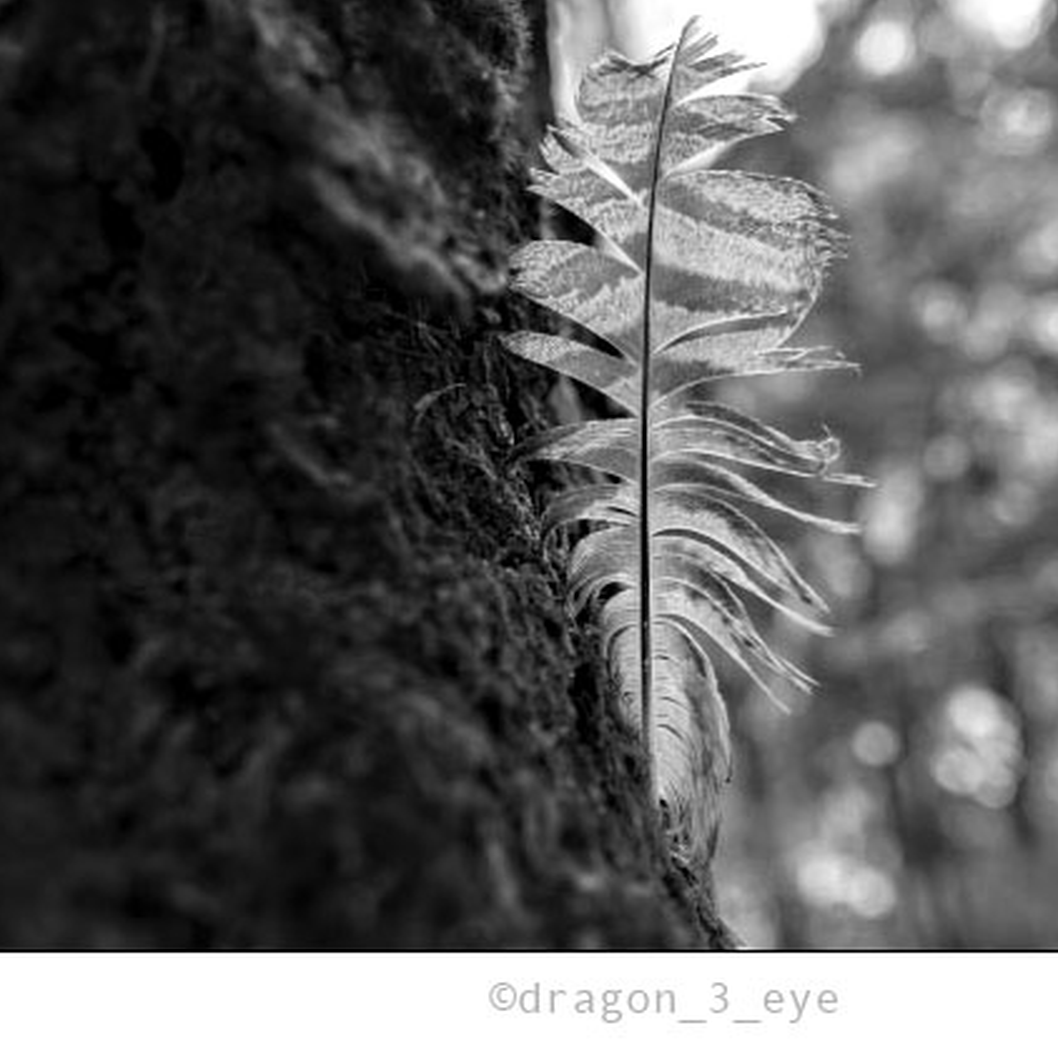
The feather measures 5.3 cm across.
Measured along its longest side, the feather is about 13.5 cm.
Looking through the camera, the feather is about 29.1 cm away.
